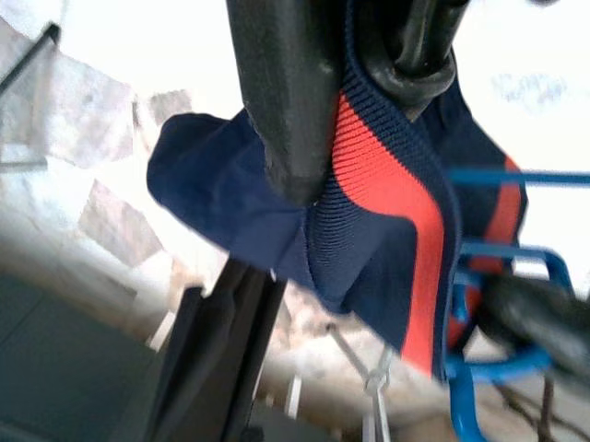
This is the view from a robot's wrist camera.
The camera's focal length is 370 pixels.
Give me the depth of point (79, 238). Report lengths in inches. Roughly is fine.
47in

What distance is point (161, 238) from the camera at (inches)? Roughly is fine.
45in

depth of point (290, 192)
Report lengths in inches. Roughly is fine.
3in

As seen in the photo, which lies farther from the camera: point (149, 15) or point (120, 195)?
point (120, 195)

